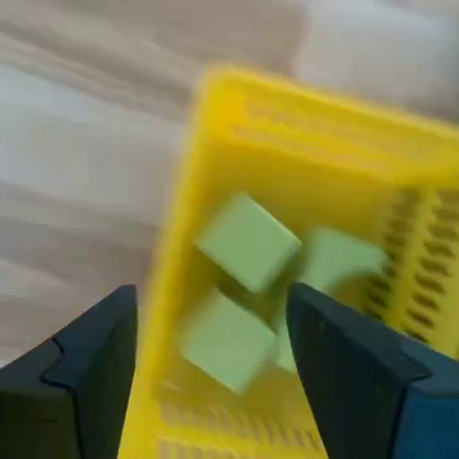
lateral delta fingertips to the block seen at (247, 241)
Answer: Right by 0.017m
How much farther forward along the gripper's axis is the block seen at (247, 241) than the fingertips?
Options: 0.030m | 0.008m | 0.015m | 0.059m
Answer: 0.059m
